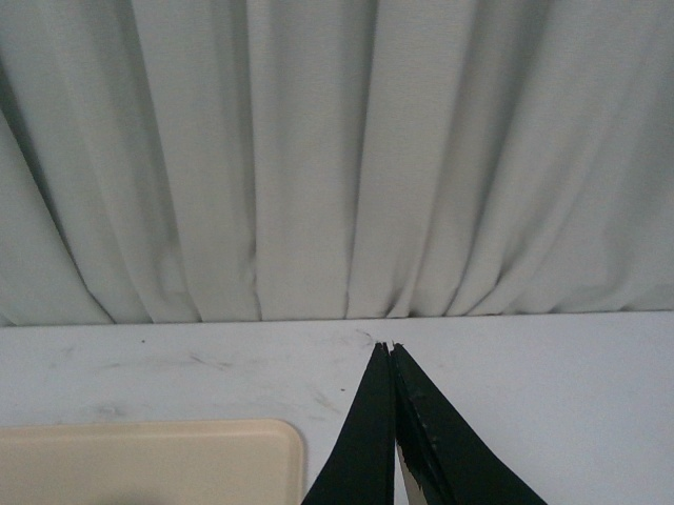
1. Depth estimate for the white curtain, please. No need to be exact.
approximately 15 inches
